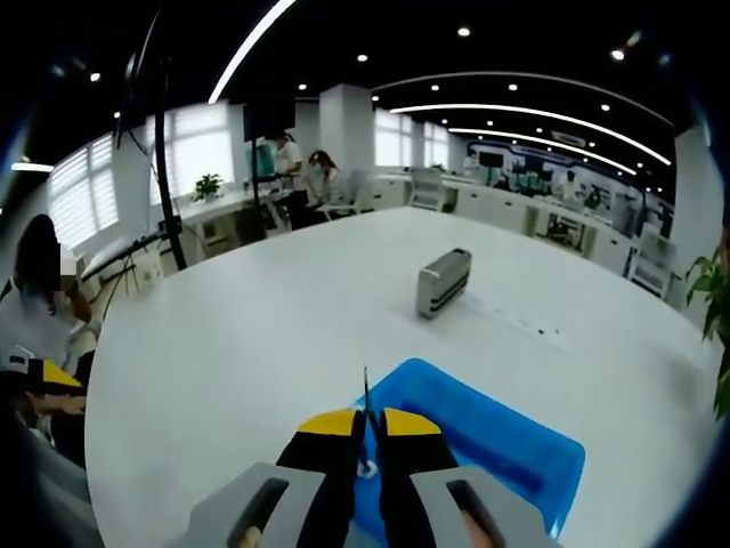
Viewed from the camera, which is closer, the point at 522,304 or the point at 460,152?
the point at 522,304

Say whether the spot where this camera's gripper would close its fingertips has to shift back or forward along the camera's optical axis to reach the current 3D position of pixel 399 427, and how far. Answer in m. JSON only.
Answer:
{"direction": "back", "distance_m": 0.044}

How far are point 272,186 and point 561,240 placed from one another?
474.6 centimetres

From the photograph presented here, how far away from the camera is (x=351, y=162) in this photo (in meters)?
3.739

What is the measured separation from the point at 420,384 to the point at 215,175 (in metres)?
3.307

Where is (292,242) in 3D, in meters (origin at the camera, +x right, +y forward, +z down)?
(-0.198, 0.604, -0.130)

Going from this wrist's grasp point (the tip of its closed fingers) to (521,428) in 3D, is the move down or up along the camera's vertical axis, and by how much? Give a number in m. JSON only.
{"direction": "down", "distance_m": 0.036}

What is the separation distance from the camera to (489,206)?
2.149 m

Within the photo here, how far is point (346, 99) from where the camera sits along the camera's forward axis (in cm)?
303.6

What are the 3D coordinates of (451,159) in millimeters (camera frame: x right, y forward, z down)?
(2247, 5530, -3587)

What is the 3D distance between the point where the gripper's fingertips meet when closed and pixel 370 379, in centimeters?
11.0

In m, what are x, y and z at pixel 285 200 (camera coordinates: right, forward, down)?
(-0.767, 2.050, -0.858)

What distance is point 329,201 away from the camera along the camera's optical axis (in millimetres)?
2069

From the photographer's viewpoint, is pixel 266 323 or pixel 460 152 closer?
pixel 266 323

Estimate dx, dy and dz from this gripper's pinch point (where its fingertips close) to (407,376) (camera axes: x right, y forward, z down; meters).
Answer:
(0.027, 0.053, 0.004)

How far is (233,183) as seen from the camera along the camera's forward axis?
351.9 cm

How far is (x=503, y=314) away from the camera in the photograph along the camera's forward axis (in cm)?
32.0

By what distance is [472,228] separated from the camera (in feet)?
2.391

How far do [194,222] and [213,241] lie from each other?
1.997 m

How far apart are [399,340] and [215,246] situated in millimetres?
3723

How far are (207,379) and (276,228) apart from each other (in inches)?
84.60

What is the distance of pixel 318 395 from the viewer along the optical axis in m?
0.213

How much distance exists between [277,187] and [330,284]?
209.3 centimetres

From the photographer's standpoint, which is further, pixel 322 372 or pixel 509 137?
pixel 509 137

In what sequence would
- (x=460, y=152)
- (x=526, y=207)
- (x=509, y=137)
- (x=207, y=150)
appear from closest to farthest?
1. (x=526, y=207)
2. (x=207, y=150)
3. (x=509, y=137)
4. (x=460, y=152)

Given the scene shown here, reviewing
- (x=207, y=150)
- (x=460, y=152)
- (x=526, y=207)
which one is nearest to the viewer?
(x=526, y=207)

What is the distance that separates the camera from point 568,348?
0.792 ft
